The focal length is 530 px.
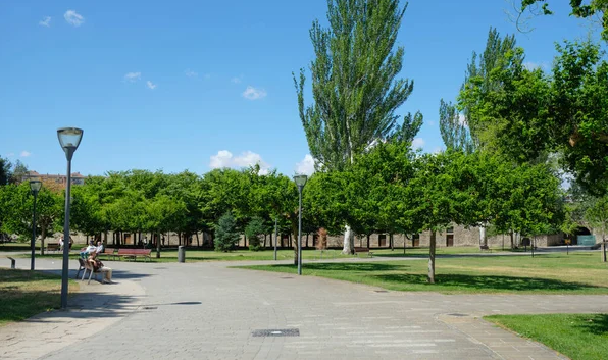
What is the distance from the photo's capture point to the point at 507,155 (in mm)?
11547

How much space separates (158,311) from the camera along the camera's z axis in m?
12.2

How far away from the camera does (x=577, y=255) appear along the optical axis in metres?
46.8

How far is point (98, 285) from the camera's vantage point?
18141 millimetres

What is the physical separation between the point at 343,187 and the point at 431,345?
14.2 meters

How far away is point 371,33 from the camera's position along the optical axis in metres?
40.6

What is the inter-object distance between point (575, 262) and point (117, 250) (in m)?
31.0

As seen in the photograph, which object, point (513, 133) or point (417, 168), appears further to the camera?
point (417, 168)

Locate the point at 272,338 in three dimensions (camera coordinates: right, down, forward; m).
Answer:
(-0.53, 2.69, 9.05)

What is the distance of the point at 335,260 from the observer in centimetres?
3591

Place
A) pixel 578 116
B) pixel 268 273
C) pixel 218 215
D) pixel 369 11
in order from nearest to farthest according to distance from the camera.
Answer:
1. pixel 578 116
2. pixel 268 273
3. pixel 369 11
4. pixel 218 215

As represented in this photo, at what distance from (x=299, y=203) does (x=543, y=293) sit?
1078cm

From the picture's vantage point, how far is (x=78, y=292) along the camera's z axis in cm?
1580

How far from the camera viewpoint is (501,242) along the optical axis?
74625mm

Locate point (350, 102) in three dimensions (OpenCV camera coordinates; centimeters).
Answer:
(348, -581, 3994)

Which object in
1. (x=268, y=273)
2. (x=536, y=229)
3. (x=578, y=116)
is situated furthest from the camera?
(x=268, y=273)

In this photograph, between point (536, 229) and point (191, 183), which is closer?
point (536, 229)

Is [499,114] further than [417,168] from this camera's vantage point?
No

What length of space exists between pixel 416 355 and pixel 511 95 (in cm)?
548

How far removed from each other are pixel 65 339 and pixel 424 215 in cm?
1221

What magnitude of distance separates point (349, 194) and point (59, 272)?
13.2 meters

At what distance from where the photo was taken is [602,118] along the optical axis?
8.73m

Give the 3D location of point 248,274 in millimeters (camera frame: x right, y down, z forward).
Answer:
(-2409, 4111, 23094)
